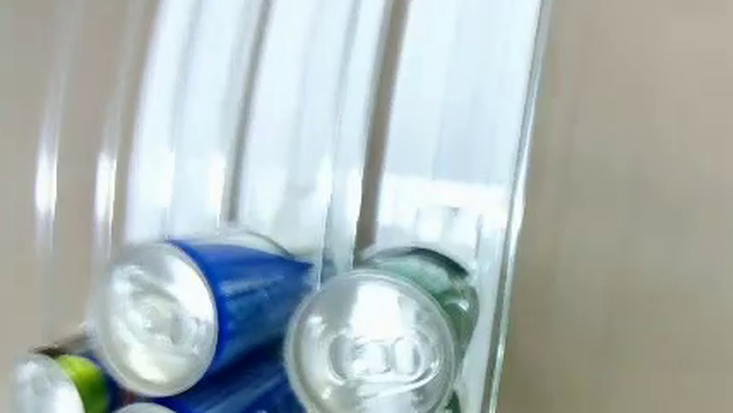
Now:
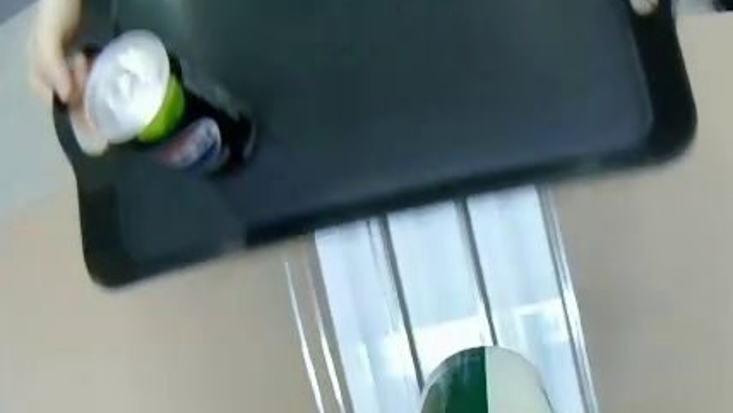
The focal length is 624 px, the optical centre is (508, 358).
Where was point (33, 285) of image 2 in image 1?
out of view
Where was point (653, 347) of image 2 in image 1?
[671, 181]
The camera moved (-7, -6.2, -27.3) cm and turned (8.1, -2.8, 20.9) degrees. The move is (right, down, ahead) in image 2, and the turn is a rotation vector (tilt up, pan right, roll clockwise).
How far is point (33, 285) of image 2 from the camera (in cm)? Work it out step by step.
In image 1: out of view, so can't triangulate
Estimated depth ≈ 58.2 cm
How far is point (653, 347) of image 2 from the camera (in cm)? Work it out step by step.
In image 1: (671, 181)
Lens distortion: too large to triangulate
Estimated depth ≈ 57.9 cm
